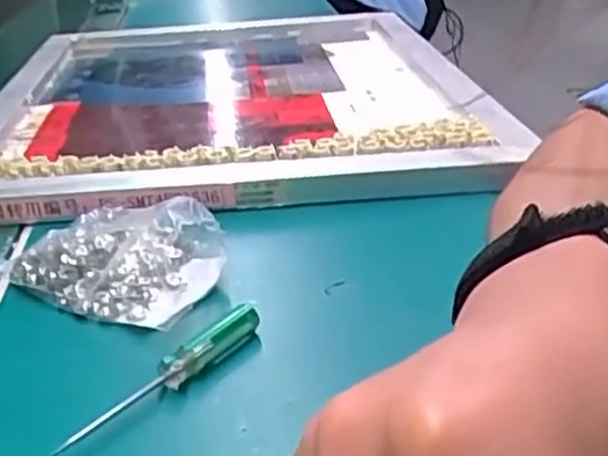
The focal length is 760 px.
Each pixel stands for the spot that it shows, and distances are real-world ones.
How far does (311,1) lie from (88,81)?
2.313 feet

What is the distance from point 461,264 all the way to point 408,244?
0.036 meters

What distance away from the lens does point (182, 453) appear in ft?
0.935

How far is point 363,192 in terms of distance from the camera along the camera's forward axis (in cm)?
48.8

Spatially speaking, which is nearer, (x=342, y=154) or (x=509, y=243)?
(x=509, y=243)

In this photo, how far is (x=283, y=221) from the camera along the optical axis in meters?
0.488

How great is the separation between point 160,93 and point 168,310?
1.256ft

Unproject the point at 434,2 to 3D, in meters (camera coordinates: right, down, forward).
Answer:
(0.292, -0.507, 1.774)

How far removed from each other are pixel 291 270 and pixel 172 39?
1.596 feet

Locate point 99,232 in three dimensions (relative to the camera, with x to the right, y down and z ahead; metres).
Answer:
(-0.114, 0.002, 0.422)

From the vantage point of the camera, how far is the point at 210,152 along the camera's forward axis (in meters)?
0.505

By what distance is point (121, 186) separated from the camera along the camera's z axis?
47.1 cm

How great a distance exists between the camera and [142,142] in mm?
624

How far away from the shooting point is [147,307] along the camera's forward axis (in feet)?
1.233

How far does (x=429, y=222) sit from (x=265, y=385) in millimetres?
204

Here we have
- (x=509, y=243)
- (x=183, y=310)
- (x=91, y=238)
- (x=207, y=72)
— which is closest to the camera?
(x=509, y=243)

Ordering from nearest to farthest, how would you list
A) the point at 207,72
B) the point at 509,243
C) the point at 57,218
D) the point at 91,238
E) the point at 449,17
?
1. the point at 509,243
2. the point at 91,238
3. the point at 57,218
4. the point at 207,72
5. the point at 449,17

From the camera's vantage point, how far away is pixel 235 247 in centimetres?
47.3

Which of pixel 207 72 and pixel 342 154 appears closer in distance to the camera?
pixel 342 154

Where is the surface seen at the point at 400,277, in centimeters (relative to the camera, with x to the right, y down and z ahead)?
(6.1, 3.1, 48.8)

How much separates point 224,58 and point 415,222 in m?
0.424

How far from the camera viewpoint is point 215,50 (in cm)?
86.2

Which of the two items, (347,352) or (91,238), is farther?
(347,352)
